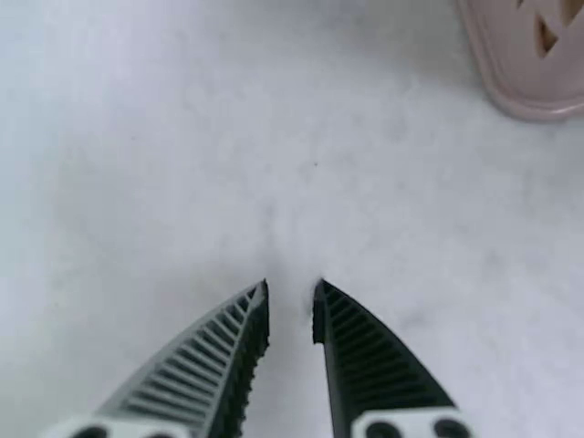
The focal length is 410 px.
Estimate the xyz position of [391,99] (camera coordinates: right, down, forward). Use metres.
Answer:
(0.041, -0.045, 0.160)

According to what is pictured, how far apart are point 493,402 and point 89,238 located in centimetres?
16.7

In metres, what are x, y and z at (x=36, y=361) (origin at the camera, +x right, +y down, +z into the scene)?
(-0.103, 0.061, 0.173)

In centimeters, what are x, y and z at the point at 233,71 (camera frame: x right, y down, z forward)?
(-2.1, -5.9, 16.9)

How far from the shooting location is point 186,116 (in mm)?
171

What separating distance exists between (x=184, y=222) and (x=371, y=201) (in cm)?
7.5

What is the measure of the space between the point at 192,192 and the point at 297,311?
0.208ft

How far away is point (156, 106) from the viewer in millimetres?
172

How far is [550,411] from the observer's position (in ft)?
0.477

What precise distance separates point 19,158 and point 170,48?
0.263 feet

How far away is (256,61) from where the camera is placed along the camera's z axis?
16.8 cm

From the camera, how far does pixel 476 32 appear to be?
0.153 meters

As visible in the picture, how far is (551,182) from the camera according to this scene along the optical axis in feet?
0.490

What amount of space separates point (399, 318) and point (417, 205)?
42mm

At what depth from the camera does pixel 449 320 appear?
152 millimetres

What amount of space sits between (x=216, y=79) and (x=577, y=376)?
17.4 centimetres

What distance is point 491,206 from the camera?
152 mm

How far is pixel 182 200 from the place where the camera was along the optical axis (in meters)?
0.169
